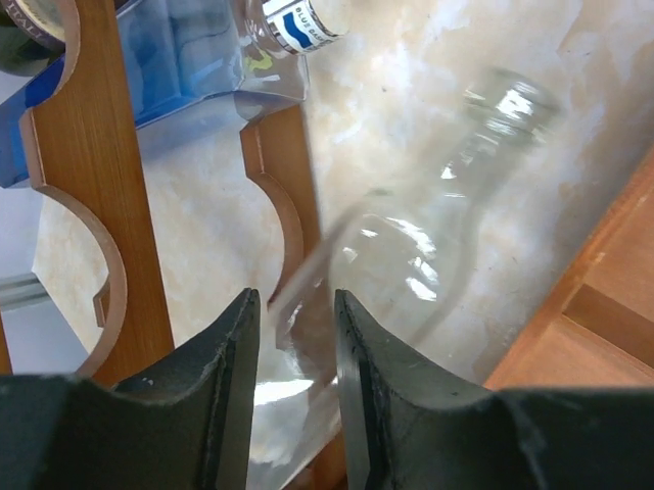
[request] depth check: point (60, 288) vs point (203, 184), which is farther
[reply] Point (60, 288) lies farther out.
[request] depth check: point (436, 282) vs point (144, 273), which is farther
[reply] Point (436, 282) lies farther out.
[request] depth check: point (318, 167) vs point (471, 289), which is farther
[reply] Point (318, 167) lies farther out.
[request] From the camera's point of view, is point (39, 237) more than 11 in away? (yes/no)
[reply] yes
[request] Please give distance of point (436, 282) from point (471, 289). (Unit: inches)
[reply] Close to 0.7 in.
[request] In the actual world, point (39, 237) is how far from point (203, 184) (inches)?
[reply] Around 12.8 in, point to point.
[request] Please estimate how far point (318, 167) lies from point (60, 288). (Unit: inches)
[reply] roughly 15.7 in
